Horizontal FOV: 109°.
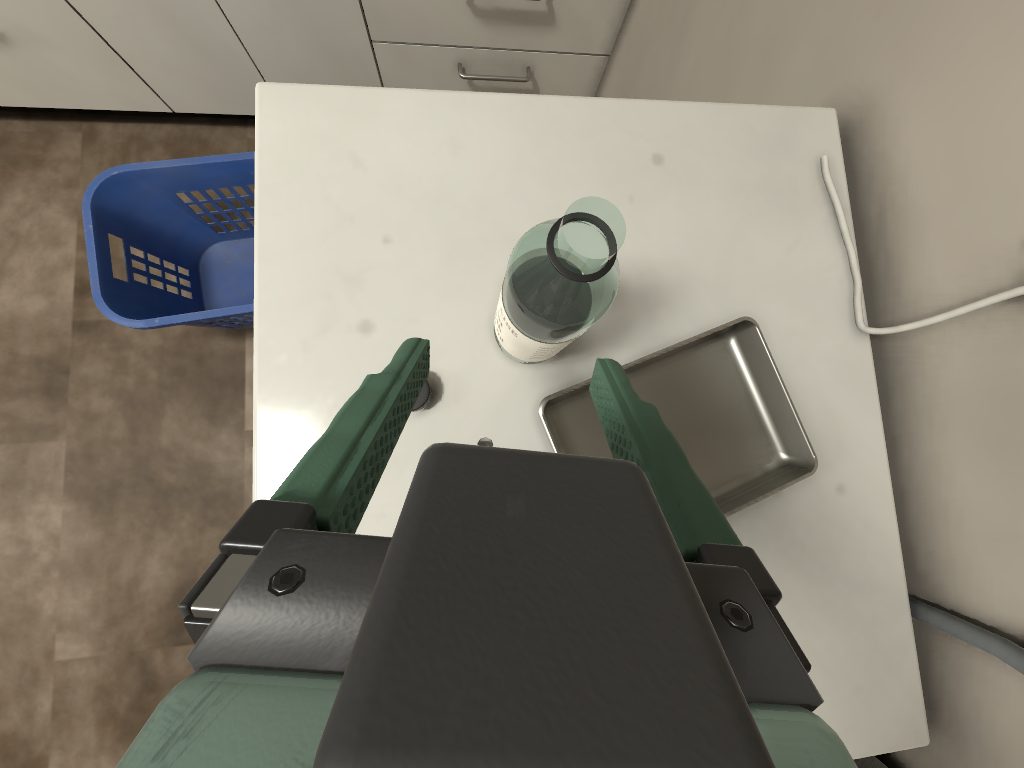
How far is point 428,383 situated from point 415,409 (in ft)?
0.072

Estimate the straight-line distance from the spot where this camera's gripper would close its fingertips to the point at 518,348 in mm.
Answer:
89

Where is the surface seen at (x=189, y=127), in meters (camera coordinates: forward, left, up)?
(1.130, 0.997, 0.793)

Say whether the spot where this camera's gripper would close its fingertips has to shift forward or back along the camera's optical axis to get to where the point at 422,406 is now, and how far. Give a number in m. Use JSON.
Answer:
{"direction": "forward", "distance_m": 0.114}

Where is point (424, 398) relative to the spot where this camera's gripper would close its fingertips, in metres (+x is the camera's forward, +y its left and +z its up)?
(0.112, 0.067, -0.020)

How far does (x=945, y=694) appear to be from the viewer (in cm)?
32.2

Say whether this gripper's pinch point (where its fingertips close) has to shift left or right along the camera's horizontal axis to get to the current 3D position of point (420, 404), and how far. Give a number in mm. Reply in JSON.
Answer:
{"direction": "left", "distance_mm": 70}

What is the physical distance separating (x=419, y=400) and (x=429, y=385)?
1.4cm

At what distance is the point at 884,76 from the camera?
13.63 inches

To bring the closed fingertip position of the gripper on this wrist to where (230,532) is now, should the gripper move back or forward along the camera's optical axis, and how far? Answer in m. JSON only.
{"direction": "back", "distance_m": 0.102}

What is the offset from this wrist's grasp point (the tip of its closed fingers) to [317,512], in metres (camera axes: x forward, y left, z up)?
(-0.092, 0.041, -0.036)

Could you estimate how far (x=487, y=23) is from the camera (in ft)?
2.794

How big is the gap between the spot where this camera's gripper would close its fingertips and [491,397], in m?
0.136

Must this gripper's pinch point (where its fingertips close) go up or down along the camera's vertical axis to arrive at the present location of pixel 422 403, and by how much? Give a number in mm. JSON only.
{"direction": "down", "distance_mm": 24}

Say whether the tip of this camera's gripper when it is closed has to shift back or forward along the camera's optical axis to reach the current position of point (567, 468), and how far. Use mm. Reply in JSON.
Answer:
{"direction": "back", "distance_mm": 120}

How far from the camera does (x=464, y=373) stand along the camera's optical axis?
11.86 inches

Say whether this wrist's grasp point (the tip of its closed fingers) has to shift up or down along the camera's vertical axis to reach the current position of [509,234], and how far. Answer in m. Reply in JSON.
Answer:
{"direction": "up", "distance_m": 0.121}

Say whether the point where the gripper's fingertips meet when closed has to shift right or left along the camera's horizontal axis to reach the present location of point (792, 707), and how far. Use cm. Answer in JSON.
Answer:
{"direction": "right", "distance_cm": 3.6}

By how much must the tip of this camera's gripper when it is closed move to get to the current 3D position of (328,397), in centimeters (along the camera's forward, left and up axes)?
(11.9, 14.4, -1.9)
